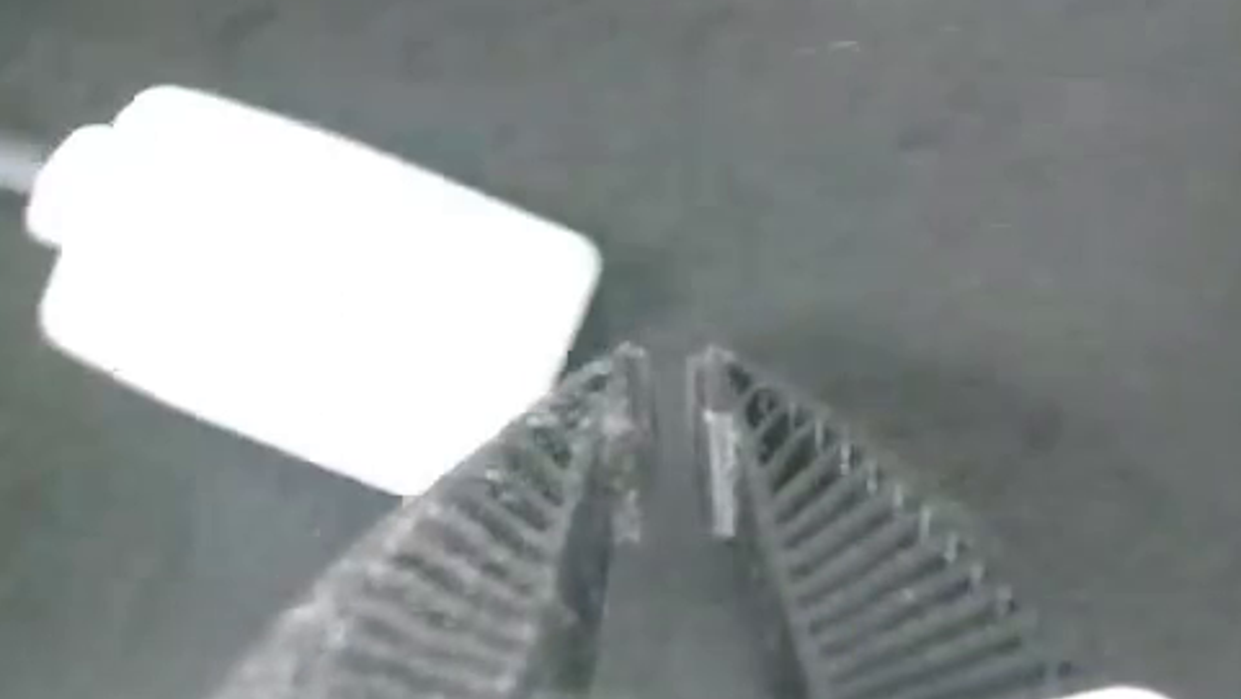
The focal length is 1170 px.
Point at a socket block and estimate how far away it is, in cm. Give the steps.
Location: (310, 287)
Edges: (190, 415), (306, 125)
Size in the image = √((306 - 190)² + (415 - 125)²) = 312 px
Actual size ≈ 3.4 cm
Distance = focal length · actual size / size in the image = 1170 · 3.4 / 312 = 12.8 cm
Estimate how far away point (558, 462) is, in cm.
10.6
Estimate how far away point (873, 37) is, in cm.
14.2
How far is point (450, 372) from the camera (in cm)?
12.8
